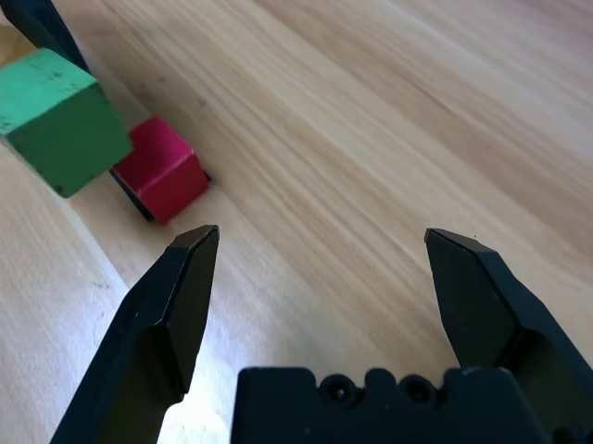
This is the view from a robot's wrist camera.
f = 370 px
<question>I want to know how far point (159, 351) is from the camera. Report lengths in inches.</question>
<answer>About 3.3 in.</answer>
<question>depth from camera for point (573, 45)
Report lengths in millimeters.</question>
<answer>287 mm, roughly.</answer>
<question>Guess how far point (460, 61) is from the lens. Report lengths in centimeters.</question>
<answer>About 28.2 cm from the camera.</answer>
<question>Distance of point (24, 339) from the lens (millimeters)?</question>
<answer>Point (24, 339) sits about 197 mm away.</answer>
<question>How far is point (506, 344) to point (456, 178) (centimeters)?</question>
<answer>~17.5 cm</answer>
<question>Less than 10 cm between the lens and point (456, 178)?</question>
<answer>no</answer>
